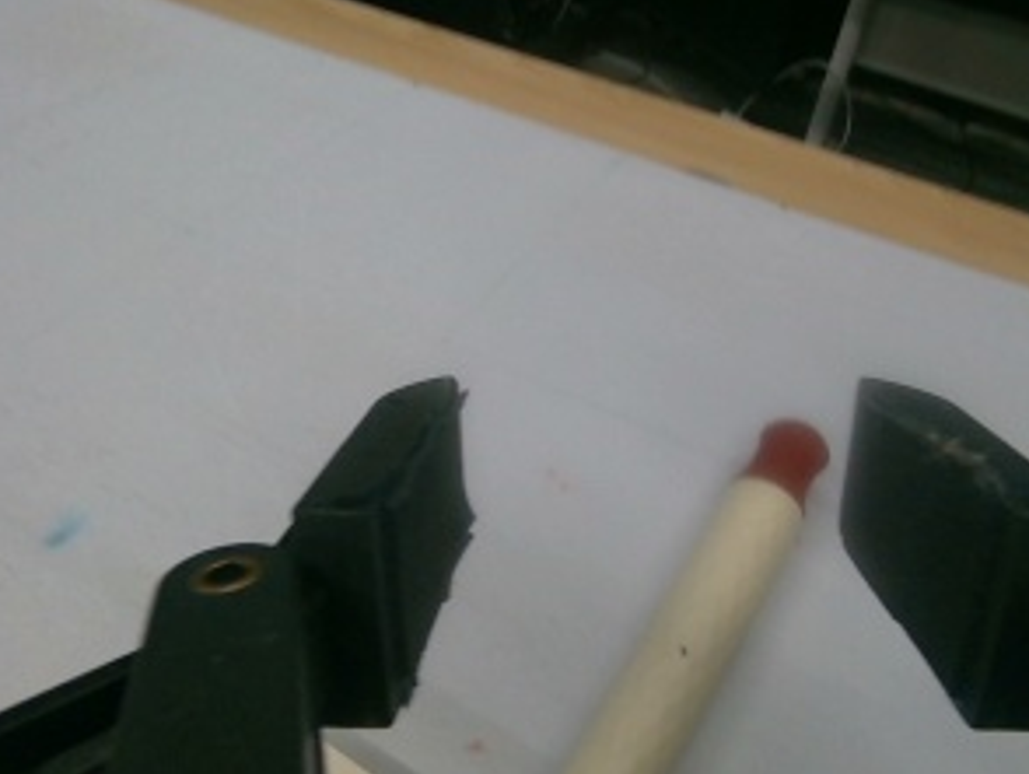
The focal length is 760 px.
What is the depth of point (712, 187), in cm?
34.7
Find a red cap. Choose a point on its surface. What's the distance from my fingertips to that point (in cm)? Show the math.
Where the fingertips would meet: pixel (653, 457), depth ≈ 11.2 cm
Red cap: pixel (789, 464), depth ≈ 23.8 cm
Ahead = object depth − fingertip depth = 23.8 − 11.2 = 12.6 cm
Right of the fingertips ≈ 5.2 cm
Down from the fingertips ≈ 1.0 cm
Distance = √(ahead² + right² + down²) = √(12.6² + 5.2² + 1.0²) = 13.7 cm
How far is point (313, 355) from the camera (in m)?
0.26
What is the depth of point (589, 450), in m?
0.24
